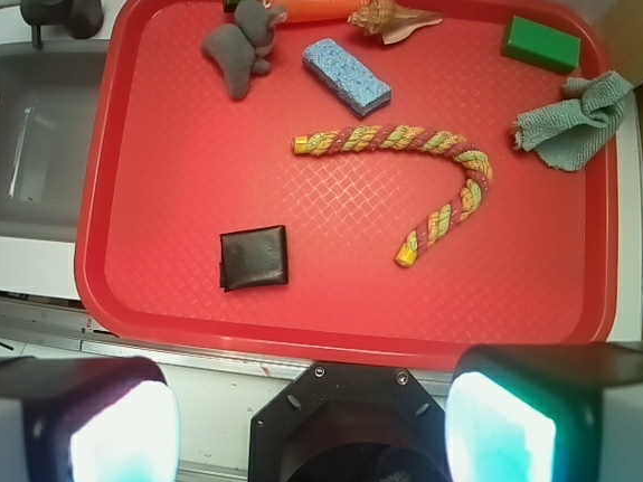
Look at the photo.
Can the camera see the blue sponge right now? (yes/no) yes
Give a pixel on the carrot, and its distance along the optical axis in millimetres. column 315, row 3, 292 mm
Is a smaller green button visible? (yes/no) no
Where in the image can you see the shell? column 390, row 21
